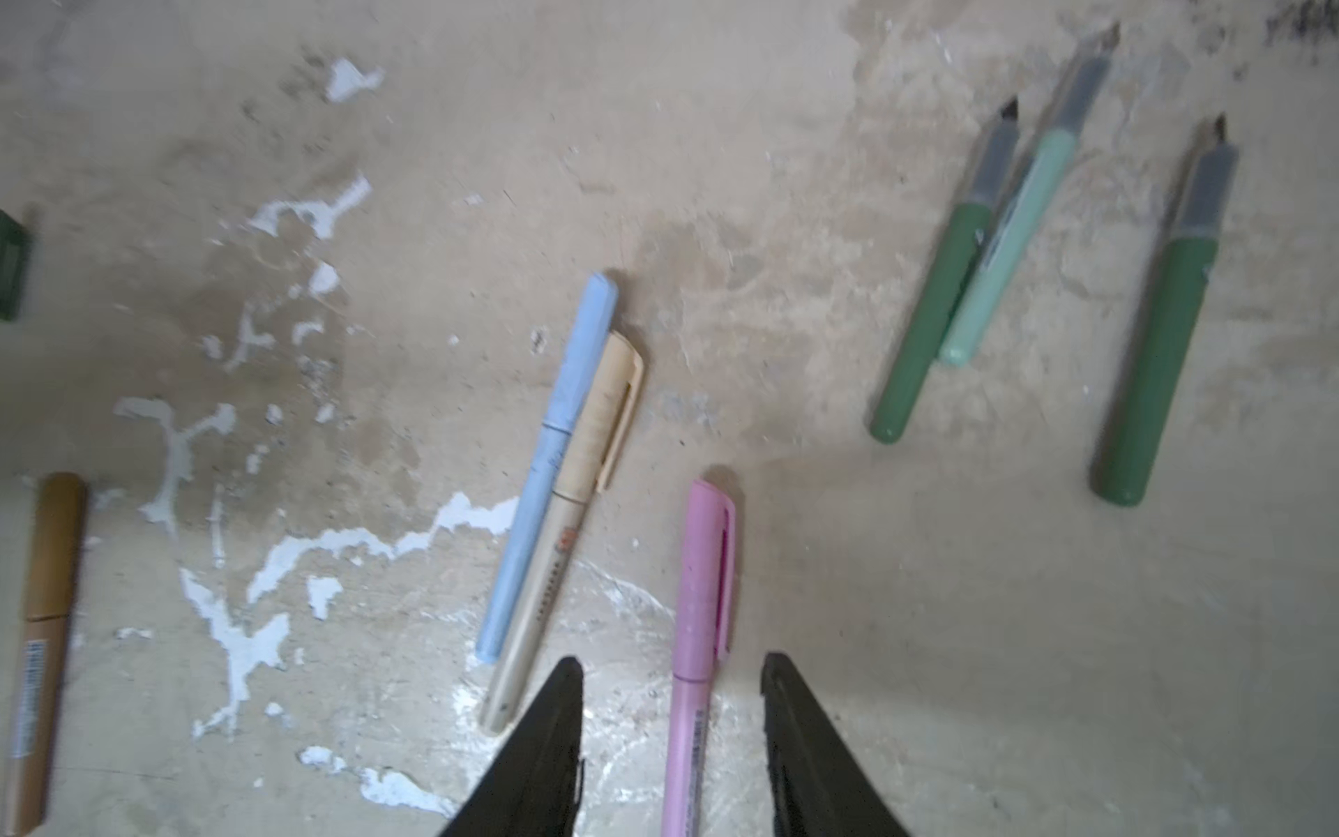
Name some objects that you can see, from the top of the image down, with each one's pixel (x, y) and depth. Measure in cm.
dark green pen: [963, 237], 15.6 cm
light green pen: [1010, 239], 15.3 cm
blue pen: [589, 333], 17.0 cm
dark green pen: [1139, 417], 14.0 cm
beige pen: [601, 427], 16.9 cm
pink pen: [704, 596], 15.2 cm

